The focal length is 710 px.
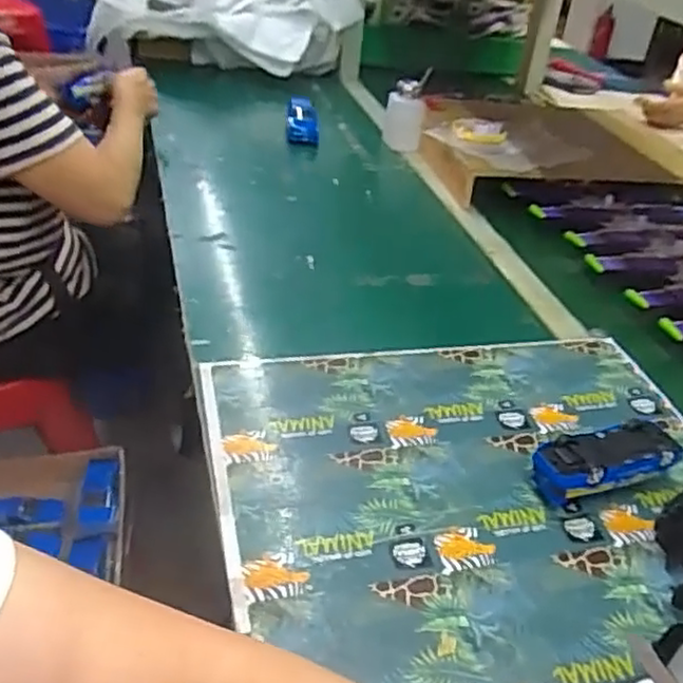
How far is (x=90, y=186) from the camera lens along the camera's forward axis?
0.972 metres

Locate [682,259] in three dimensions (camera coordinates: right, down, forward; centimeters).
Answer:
(47.5, -11.2, 97.8)

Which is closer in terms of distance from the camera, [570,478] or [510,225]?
[570,478]

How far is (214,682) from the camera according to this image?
0.247 metres

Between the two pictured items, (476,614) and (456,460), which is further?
(456,460)

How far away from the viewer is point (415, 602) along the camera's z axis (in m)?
0.481

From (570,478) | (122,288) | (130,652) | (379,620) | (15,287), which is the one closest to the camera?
(130,652)

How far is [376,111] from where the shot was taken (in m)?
1.477

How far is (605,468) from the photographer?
21.82 inches

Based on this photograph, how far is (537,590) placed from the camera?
0.494m

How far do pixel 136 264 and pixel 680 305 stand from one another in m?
0.859

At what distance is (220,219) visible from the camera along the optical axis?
3.523 feet

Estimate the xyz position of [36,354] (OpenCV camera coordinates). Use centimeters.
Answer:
(-50.4, 2.8, 123.6)

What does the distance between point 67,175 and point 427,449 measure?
1.990 ft

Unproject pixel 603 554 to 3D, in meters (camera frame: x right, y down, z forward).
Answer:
(0.206, 0.167, 0.527)

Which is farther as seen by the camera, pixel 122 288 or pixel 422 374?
pixel 122 288

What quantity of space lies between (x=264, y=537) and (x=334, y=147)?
93.9 cm

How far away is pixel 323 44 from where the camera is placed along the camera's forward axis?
165.3 centimetres

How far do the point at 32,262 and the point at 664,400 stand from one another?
2.739 feet

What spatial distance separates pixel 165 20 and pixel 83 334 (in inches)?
28.73

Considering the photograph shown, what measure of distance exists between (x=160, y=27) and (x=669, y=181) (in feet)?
3.458

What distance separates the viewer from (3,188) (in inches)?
37.22

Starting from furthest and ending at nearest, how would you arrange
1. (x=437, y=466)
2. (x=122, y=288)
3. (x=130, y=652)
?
(x=122, y=288), (x=437, y=466), (x=130, y=652)
